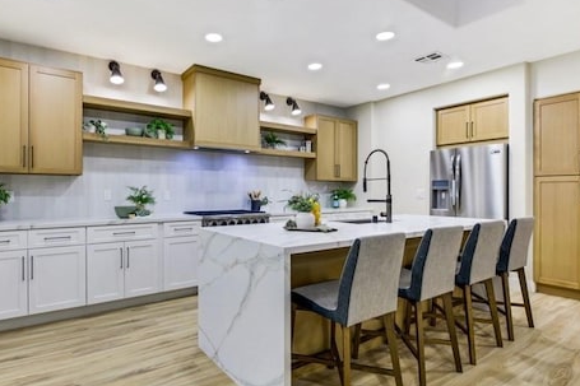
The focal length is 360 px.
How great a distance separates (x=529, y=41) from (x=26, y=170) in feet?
16.4

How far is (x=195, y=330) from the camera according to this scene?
9.79 ft

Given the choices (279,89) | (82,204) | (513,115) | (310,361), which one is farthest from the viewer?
(279,89)

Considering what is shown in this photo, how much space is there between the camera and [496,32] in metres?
3.51

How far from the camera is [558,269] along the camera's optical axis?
4.23 m

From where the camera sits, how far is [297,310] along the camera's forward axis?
211 centimetres

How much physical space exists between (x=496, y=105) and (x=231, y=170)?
3433 millimetres

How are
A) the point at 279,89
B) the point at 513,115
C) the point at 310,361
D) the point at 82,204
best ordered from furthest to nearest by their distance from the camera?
the point at 279,89 > the point at 513,115 > the point at 82,204 > the point at 310,361

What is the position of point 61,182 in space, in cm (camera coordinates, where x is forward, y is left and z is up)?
(355, 241, 11)

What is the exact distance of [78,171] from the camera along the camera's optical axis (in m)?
3.36

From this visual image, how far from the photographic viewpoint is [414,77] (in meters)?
4.80

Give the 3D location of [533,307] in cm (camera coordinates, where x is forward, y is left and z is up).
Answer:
(385, -242, -115)

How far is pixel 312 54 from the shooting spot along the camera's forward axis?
3.89 metres

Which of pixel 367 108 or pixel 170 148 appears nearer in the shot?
pixel 170 148

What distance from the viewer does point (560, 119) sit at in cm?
422

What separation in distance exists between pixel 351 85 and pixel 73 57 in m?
3.51

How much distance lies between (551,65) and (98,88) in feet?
16.5

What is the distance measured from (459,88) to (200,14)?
3597mm

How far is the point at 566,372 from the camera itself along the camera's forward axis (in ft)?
8.15

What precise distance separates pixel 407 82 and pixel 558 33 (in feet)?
5.55

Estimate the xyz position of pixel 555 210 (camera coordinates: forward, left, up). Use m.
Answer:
(4.26, -2.90, -0.20)

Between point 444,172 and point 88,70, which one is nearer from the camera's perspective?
point 88,70

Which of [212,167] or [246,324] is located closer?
[246,324]
